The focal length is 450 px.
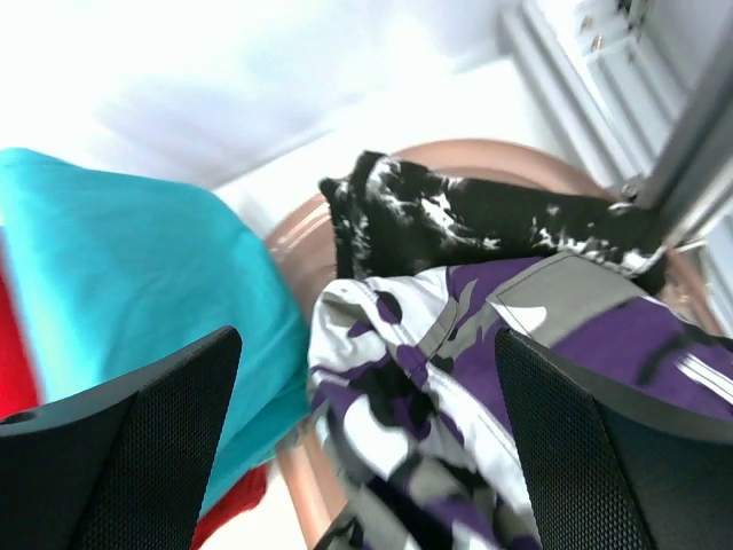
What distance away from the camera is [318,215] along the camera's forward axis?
1.684 feet

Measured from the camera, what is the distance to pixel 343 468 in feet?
0.94

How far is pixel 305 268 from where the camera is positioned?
0.52m

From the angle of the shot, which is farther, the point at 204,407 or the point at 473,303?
the point at 473,303

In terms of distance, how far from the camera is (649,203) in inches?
11.47

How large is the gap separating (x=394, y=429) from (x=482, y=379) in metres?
0.08

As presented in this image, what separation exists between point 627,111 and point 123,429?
539mm

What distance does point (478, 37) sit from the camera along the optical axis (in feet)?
1.71

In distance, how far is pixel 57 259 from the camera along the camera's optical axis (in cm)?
26.9

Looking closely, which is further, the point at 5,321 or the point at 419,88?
the point at 419,88

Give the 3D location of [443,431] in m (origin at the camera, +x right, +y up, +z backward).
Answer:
(0.050, -0.107, -0.313)

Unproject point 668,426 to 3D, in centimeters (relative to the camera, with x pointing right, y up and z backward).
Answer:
(4.5, -2.3, -6.8)

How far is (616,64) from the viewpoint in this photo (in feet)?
1.59

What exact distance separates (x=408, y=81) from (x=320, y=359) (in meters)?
0.39

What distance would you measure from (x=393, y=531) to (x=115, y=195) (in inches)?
11.91

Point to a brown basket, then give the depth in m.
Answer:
[300, 229], 0.513 m

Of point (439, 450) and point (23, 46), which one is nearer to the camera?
point (439, 450)

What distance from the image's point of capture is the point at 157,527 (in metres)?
0.09
